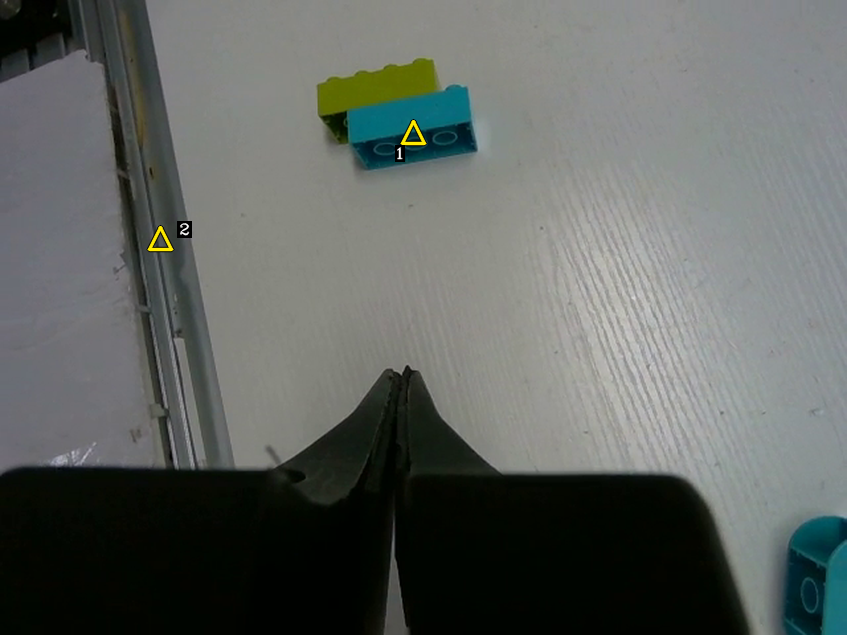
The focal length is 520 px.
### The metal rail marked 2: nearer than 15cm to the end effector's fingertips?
no

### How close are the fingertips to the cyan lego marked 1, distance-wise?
16cm

